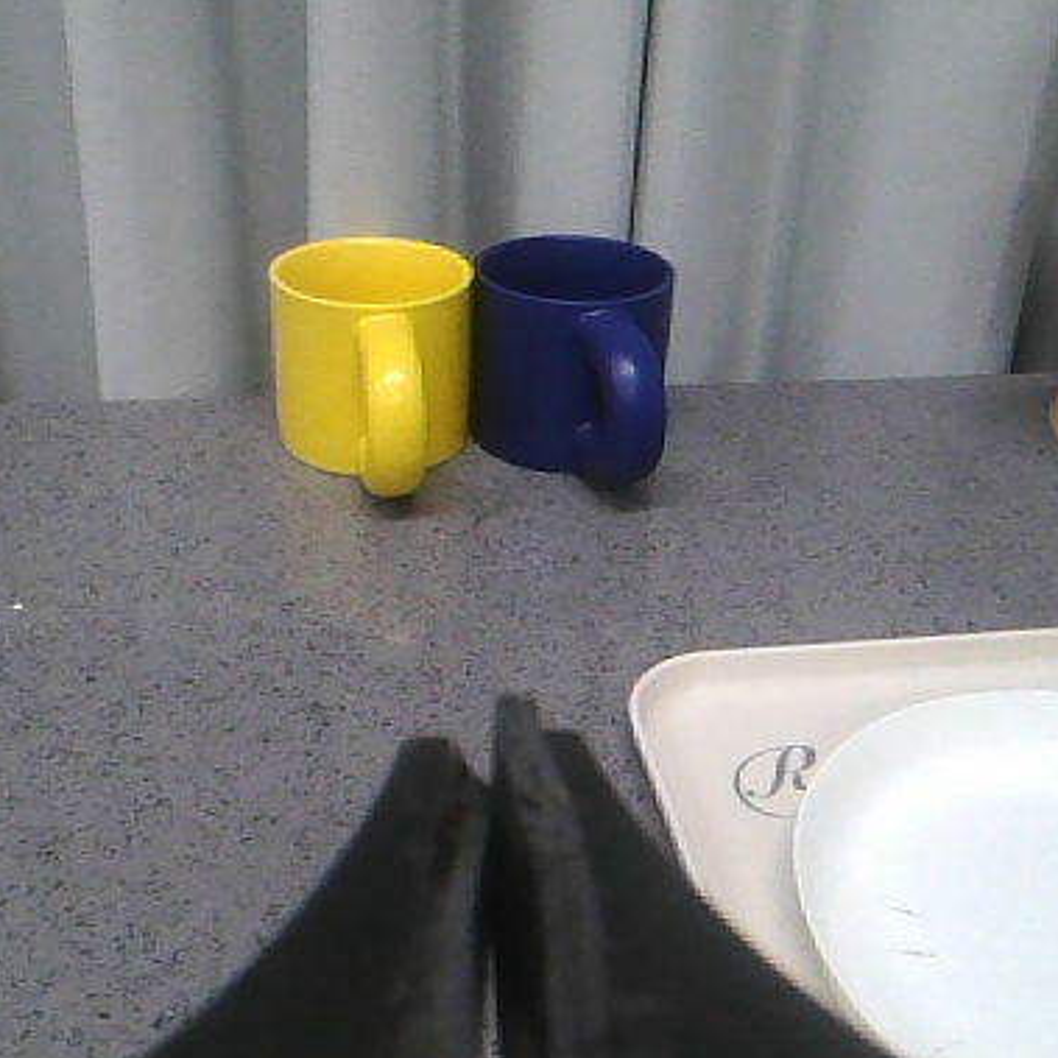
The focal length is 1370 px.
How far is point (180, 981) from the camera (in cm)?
35.4
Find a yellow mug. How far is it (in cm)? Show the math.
Pixel: (367, 308)
Edge pixels: (274, 367), (467, 367)
Size in the image = 467 - 274 = 193 px
Physical size ~ 8.4 cm
Distance from the camera = focal length * physical size / size in the image = 1370 * 8.4 / 193 = 59.6 cm
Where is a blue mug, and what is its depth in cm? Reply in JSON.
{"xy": [568, 308], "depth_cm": 56.7}
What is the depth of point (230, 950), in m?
0.364
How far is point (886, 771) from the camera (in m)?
0.415
